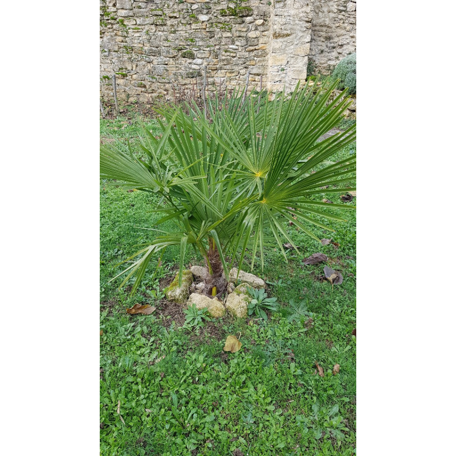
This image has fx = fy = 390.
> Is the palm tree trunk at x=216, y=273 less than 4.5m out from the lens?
Yes.
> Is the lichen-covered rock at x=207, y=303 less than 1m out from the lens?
No.
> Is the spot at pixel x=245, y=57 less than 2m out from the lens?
No.
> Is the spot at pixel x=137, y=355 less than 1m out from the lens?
No.
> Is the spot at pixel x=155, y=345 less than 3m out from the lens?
Yes.
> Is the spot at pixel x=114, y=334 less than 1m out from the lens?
No.
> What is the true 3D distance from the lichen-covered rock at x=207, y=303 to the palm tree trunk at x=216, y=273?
Just about 0.16m.
